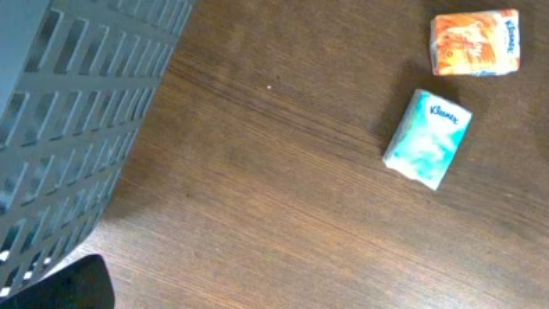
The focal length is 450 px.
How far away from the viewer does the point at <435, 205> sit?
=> About 41.4 cm
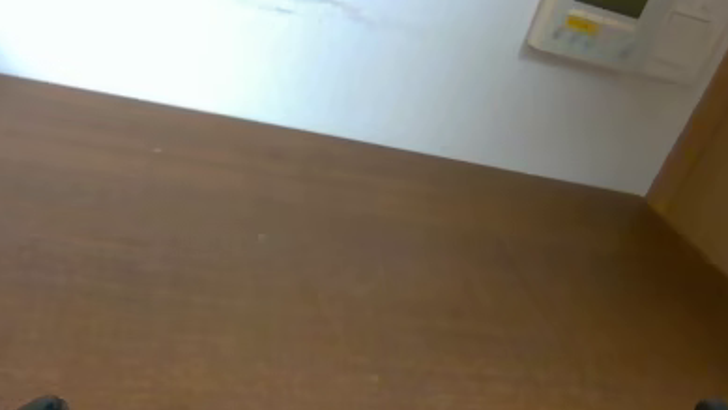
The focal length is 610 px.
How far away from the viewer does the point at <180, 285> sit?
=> About 37.5 cm
